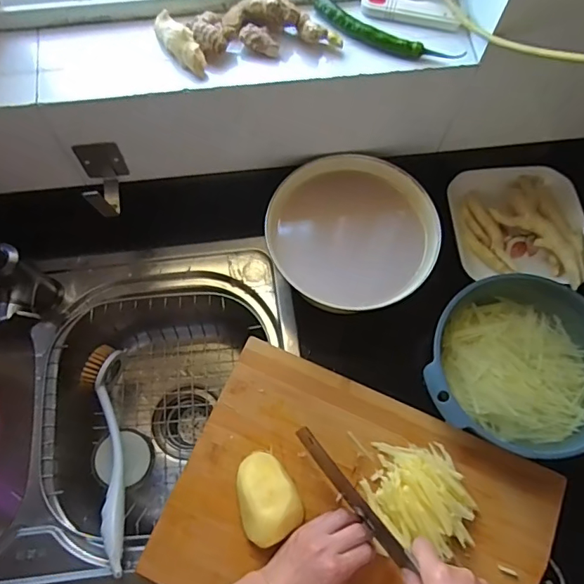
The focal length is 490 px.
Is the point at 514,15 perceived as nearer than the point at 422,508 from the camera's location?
No

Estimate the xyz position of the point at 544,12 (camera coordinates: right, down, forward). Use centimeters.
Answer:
(31.3, -34.6, 63.0)

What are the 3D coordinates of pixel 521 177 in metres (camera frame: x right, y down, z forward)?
(0.319, -0.159, 0.702)

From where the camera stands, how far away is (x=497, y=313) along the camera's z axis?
2.055 ft

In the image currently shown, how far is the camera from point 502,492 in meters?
0.552

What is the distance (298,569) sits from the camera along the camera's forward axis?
0.471m

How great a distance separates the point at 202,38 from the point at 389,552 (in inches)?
21.92

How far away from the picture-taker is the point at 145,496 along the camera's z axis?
66.4 cm

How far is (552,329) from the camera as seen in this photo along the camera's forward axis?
0.622 metres

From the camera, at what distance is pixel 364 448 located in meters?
0.569

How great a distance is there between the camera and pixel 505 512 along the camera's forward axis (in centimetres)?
54.5

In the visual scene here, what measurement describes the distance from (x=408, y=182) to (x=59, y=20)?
42.1cm

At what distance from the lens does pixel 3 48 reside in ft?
1.670

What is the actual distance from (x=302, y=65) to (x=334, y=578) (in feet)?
1.687

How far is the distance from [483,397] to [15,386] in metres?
0.665

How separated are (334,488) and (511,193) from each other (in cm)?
45.8

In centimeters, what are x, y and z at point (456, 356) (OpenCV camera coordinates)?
(19.6, 7.8, 59.8)

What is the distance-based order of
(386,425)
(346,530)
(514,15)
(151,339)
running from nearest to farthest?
(346,530), (386,425), (514,15), (151,339)

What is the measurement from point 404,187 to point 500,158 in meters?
0.171

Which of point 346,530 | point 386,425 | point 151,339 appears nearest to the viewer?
point 346,530

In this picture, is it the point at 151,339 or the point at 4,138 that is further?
the point at 151,339

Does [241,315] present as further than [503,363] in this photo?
Yes

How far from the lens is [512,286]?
2.050 feet
